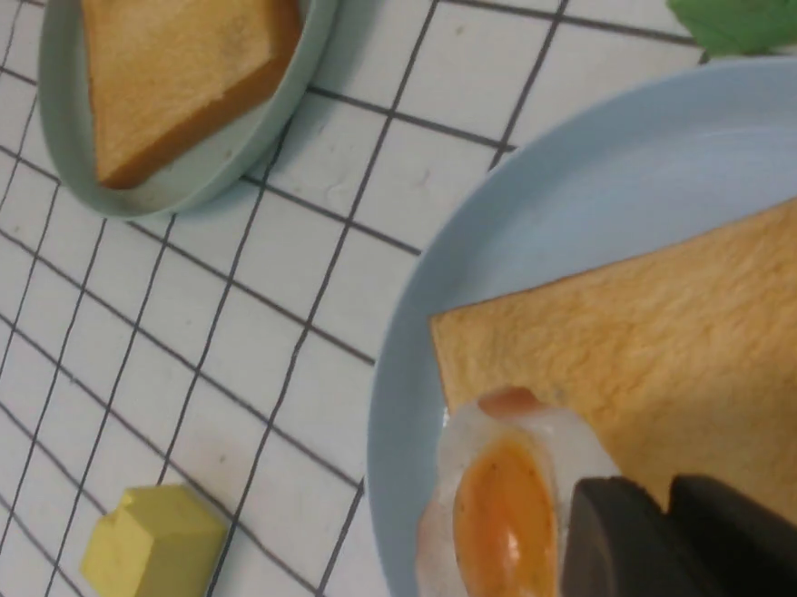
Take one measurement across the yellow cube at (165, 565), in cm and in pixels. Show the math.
Real size ≈ 5.2 cm
Endpoints: (108, 514), (201, 596)
Size in the image = √((201 - 108)² + (596 - 514)²) = 124 px
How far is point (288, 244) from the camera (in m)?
0.333
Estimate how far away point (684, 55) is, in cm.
23.2
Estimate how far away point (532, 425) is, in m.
0.153
